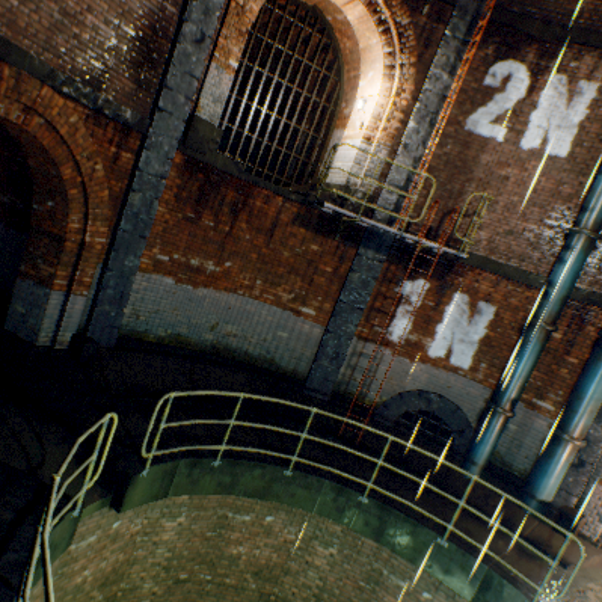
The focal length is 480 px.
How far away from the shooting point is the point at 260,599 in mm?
9305

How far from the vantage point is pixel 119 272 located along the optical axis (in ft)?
29.7

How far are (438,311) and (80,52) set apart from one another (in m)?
9.01

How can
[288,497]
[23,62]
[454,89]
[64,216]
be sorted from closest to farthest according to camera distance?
[23,62] → [64,216] → [288,497] → [454,89]

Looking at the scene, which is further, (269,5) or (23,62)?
(269,5)

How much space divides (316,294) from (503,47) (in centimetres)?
671

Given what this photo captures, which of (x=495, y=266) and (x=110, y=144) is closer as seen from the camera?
(x=110, y=144)

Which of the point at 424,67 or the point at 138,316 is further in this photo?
the point at 424,67

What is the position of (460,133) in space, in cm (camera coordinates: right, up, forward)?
(350, 374, 1152)

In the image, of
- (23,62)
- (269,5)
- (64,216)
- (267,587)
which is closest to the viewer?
(23,62)

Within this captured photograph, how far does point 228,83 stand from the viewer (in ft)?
31.7

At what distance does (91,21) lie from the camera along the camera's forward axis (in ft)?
23.7

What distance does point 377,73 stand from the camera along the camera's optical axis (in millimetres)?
11283

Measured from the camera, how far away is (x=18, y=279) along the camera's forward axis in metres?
8.49

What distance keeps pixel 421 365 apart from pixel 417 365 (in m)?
0.10

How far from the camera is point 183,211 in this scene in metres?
9.83

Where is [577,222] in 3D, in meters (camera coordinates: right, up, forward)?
(5.56, 1.58, 10.74)

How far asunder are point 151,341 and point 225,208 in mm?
3319

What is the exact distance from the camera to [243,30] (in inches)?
375

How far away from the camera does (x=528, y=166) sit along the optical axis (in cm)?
1139

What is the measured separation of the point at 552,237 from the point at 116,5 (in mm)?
9688

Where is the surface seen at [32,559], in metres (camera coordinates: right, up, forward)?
(-2.13, -2.04, 3.52)

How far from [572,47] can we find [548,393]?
24.1 feet
